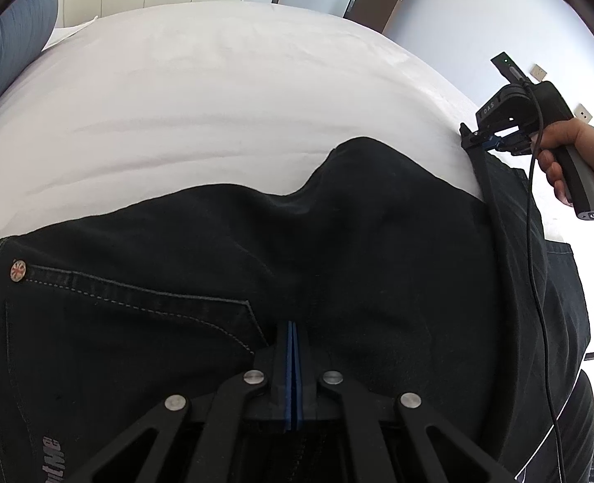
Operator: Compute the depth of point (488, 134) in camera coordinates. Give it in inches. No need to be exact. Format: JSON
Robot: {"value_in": 12}
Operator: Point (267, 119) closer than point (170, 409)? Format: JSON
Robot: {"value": false}
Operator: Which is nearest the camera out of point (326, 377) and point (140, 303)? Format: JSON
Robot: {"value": "point (326, 377)"}
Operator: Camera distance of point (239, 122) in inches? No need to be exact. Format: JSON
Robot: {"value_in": 7}
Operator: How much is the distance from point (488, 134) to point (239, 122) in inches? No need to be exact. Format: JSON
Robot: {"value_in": 15}
